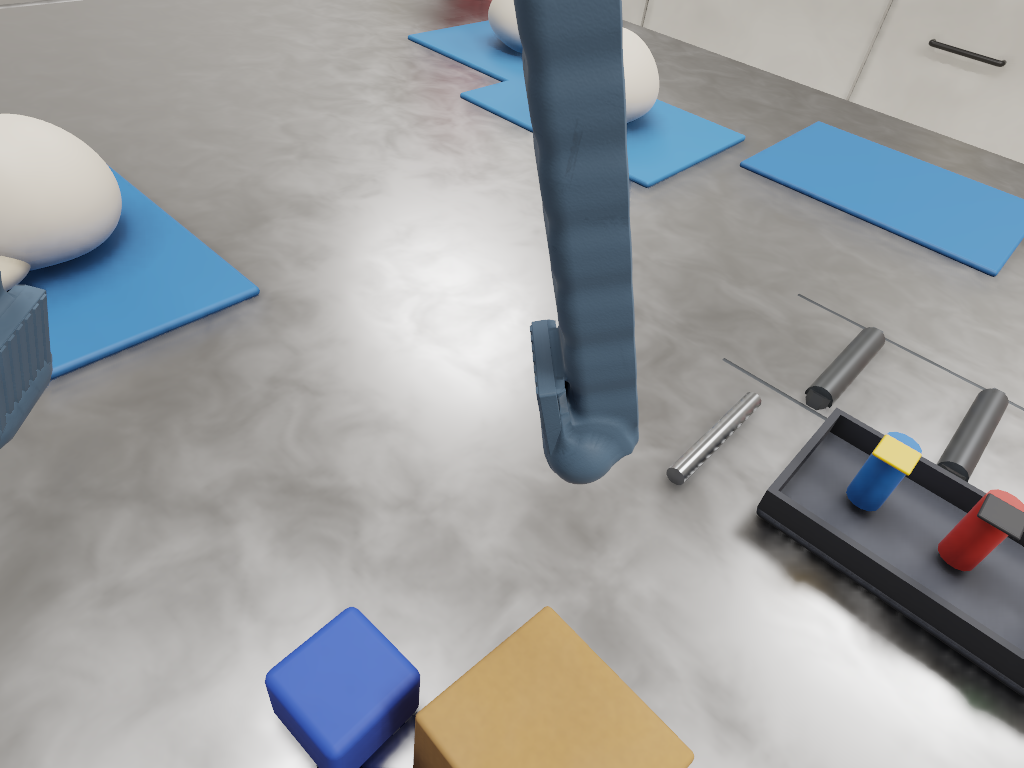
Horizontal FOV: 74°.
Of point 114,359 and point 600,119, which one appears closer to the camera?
point 600,119

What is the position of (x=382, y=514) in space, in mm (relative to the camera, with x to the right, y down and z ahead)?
(-91, 92, 480)

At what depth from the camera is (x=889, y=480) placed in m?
0.49

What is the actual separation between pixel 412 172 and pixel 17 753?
0.70 metres

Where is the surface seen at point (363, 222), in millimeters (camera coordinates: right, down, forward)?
(-166, -181, 761)

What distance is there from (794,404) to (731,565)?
0.20m

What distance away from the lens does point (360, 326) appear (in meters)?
0.63

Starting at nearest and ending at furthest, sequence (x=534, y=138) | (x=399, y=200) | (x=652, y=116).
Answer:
(x=534, y=138), (x=399, y=200), (x=652, y=116)

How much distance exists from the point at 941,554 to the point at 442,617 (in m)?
0.36

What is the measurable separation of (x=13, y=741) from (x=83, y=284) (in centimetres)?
40.1

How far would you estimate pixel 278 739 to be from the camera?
36.7 centimetres

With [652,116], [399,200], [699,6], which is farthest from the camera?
[699,6]

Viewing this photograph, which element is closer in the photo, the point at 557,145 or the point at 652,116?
the point at 557,145

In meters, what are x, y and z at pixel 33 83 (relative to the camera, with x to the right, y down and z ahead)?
(-0.650, -0.408, 0.923)

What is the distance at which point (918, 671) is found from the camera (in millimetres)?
440

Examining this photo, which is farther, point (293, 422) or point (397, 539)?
point (293, 422)

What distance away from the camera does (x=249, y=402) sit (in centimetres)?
54.3

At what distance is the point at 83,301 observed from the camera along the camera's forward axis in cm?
59.7

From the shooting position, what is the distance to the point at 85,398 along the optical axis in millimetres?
527

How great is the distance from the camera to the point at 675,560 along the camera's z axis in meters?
0.48

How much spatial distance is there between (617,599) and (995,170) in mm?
1078

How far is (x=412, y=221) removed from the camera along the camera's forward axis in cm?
77.5

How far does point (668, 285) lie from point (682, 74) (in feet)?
2.39
